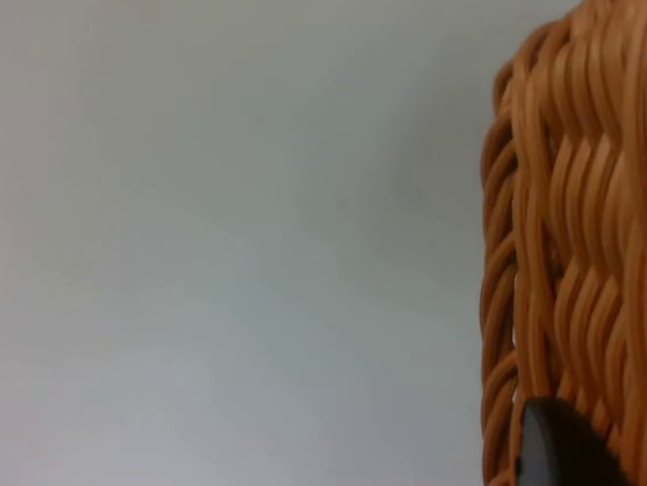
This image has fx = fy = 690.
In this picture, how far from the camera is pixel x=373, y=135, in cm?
around 38.1 centimetres

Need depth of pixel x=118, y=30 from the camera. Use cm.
around 31.8 centimetres

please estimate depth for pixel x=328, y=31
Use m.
around 0.370 metres

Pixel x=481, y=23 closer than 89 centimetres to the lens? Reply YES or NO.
YES

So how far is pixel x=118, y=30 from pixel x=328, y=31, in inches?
around 4.3 inches

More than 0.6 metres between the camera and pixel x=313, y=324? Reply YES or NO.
NO

